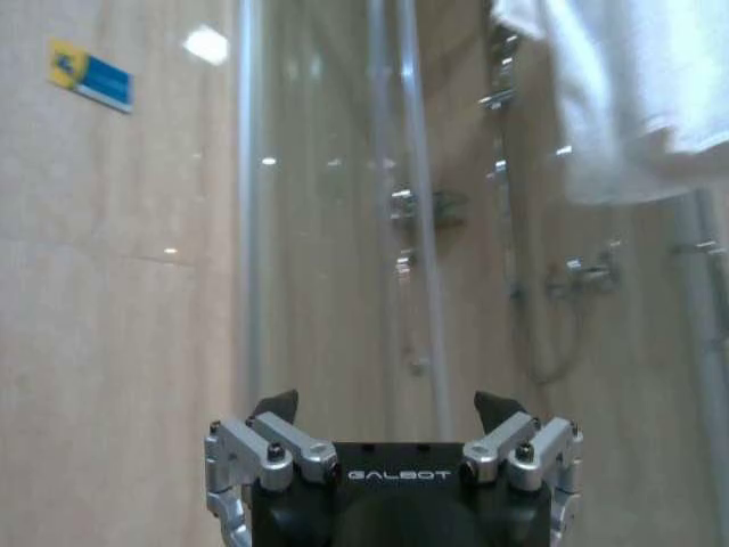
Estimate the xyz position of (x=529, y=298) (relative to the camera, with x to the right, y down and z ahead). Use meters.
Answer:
(0.489, 0.037, 1.153)

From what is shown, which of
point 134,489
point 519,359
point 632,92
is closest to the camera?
point 632,92

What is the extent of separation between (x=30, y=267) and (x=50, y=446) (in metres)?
0.196

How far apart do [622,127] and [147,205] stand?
2.466ft

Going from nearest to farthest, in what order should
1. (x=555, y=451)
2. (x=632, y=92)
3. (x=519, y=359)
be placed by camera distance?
1. (x=555, y=451)
2. (x=632, y=92)
3. (x=519, y=359)

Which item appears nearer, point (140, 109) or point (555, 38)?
point (555, 38)

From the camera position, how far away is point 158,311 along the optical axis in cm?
66.5

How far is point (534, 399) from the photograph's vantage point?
1110mm

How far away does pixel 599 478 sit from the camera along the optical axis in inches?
39.22

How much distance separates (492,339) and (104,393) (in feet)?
3.378

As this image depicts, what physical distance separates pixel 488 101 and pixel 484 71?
0.093 m

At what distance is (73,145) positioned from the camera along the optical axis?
0.577m

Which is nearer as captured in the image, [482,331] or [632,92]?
[632,92]

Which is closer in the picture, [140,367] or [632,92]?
[632,92]

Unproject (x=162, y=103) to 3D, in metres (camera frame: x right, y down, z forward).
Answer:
(-0.400, -0.256, 0.696)

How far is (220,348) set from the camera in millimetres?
746

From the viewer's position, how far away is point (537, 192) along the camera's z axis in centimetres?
117.0

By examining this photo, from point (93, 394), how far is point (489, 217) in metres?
1.120

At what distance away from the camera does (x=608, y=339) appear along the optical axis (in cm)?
102.0

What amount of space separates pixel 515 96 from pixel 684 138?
0.854 m

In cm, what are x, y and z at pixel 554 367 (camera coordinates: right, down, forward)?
(53.7, 18.8, 109.1)

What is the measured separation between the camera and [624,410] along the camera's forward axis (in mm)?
980

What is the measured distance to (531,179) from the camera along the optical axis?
1.185 metres
